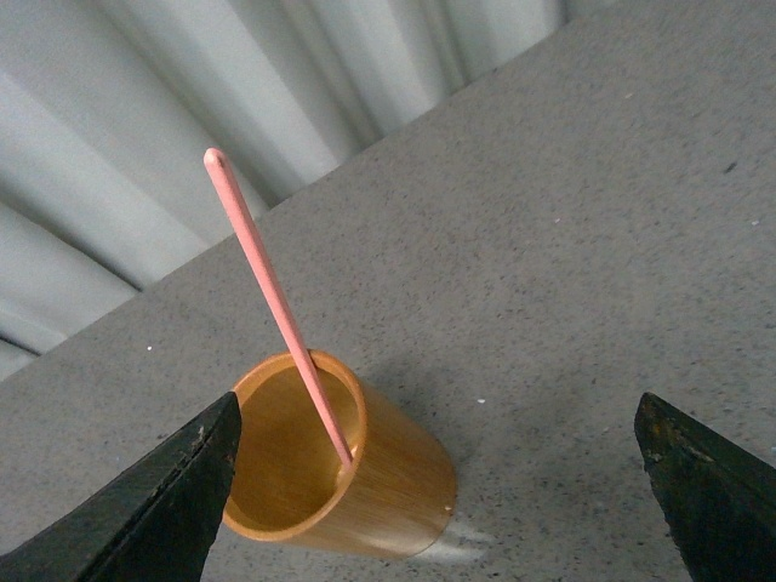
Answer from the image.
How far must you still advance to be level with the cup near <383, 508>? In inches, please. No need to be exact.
About 2 inches.

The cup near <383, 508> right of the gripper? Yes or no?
No.

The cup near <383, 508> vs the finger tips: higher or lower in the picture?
Lower.

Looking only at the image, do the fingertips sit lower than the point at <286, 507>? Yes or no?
No.

